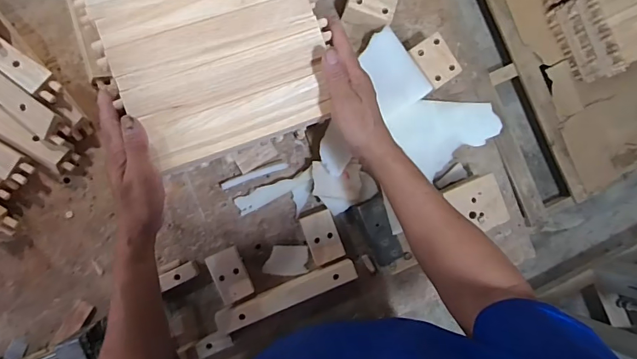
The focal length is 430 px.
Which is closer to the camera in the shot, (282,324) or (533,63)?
(282,324)

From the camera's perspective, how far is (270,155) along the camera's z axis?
665 mm

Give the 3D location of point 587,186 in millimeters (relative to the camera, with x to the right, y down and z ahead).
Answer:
(949, 29, 1529)

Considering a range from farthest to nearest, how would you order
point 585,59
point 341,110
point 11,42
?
point 585,59
point 11,42
point 341,110

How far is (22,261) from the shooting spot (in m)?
0.619

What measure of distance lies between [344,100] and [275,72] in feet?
0.305

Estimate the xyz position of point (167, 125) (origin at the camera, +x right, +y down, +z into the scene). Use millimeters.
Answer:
(-181, -64, 508)

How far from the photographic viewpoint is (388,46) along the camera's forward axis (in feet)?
2.209

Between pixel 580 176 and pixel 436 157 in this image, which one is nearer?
pixel 436 157

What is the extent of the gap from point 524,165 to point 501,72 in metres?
0.348

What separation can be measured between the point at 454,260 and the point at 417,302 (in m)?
0.262

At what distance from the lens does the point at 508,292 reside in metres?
0.434

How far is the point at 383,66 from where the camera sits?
67.6 centimetres

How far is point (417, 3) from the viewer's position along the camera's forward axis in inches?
28.77

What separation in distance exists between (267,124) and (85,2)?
24.6 cm

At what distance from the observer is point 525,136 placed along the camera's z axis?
1638 mm

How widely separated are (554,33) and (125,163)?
1.536m

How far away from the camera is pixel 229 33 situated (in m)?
0.521

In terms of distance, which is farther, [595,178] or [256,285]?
[595,178]

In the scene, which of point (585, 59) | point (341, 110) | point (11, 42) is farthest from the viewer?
point (585, 59)

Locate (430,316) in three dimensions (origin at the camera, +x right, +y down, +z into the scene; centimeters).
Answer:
(18.2, 22.5, 68.5)

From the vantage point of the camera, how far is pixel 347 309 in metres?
0.662

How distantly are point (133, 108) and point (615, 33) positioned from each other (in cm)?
144.8
